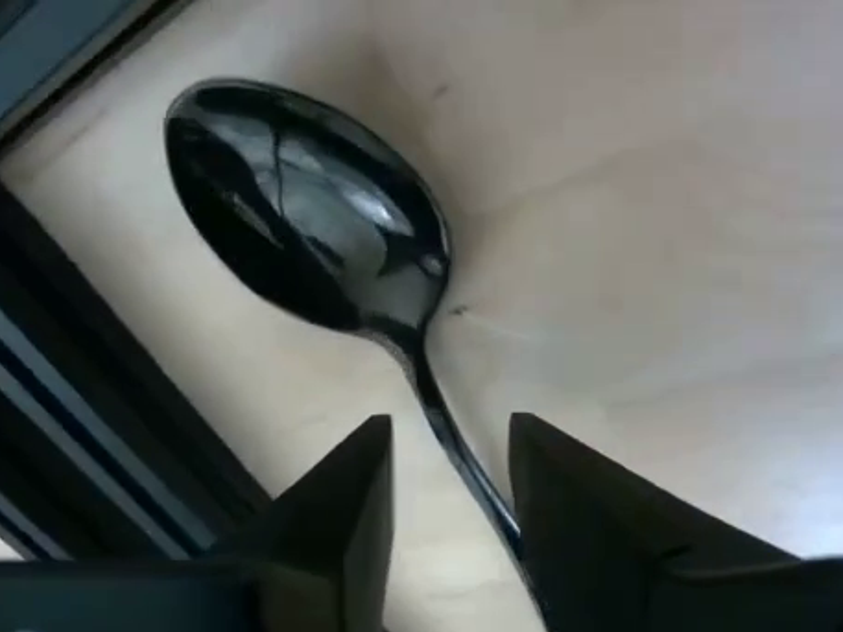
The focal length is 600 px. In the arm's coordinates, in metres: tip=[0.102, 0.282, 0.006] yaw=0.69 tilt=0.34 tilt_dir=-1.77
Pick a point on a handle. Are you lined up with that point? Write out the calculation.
Handle: at (447, 433)
Going straight down, the gripper lands at: (463, 391)
Offset right in the image ≈ -0.002 m
Offset up in the image ≈ -0.009 m
Image right, in the arm's axes = (cos(yaw), sin(yaw)) = (cos(0.69), sin(0.69)) = (0.771, 0.637)
Image up, in the arm's axes = (-sin(yaw), cos(yaw)) = (-0.637, 0.771)
Move = offset right · image right + offset up · image up = -0.002 · (0.771, 0.637) + (-0.009) · (-0.637, 0.771) = (0.004, -0.008) m
New position = tip + move = (0.102, 0.282) + (0.004, -0.008) = (0.106, 0.274) m
Length of the move = √(0.004² + (-0.008)²) = 0.009 m
Lined up (within 0.02 m)? 0.009 < 0.02, so yes
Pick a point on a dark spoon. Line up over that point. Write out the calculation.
Dark spoon: at (305, 203)
Going straight down, the gripper lands at: (463, 391)
Offset right in the image ≈ -0.024 m
Offset up in the image ≈ 0.043 m
Image right, in the arm's axes = (cos(yaw), sin(yaw)) = (cos(0.69), sin(0.69)) = (0.771, 0.637)
Image up, in the arm's axes = (-sin(yaw), cos(yaw)) = (-0.637, 0.771)
Move = offset right · image right + offset up · image up = -0.024 · (0.771, 0.637) + 0.043 · (-0.637, 0.771) = (-0.046, 0.018) m
New position = tip + move = (0.102, 0.282) + (-0.046, 0.018) = (0.056, 0.300) m
Length of the move = √((-0.046)² + 0.018²) = 0.049 m
Lined up before moving (within 0.02 m)? 0.049 ≥ 0.02, so no
